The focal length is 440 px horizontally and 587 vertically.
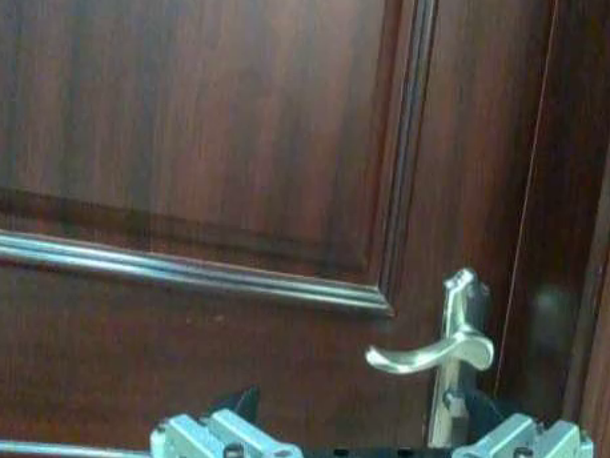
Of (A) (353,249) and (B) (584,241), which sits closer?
(B) (584,241)

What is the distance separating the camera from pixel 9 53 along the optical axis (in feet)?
1.207

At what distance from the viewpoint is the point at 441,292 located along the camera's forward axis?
1.325ft

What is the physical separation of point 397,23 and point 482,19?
0.080m

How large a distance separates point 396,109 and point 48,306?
0.327 meters

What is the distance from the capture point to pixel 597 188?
31.5 cm

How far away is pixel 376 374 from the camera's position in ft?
1.333

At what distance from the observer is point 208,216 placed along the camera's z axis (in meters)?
0.387

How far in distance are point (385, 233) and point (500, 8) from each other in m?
0.185

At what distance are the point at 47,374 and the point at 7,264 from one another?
77 mm

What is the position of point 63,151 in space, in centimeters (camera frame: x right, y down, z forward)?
(-19.8, -4.8, 37.6)

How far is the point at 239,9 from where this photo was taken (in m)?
0.375

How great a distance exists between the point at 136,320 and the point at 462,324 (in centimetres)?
29.6

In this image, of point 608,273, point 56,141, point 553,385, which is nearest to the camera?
point 608,273

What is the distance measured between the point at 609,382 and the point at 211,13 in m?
0.385

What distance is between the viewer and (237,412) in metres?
0.155

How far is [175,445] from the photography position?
14.8cm

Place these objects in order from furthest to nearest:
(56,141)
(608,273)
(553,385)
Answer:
(56,141) > (553,385) > (608,273)

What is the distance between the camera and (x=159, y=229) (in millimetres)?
386

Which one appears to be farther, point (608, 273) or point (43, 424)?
point (43, 424)

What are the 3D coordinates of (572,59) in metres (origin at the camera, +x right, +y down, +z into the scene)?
(0.228, -0.109, 0.354)

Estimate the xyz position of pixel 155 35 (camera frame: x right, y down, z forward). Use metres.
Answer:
(-0.122, -0.119, 0.373)
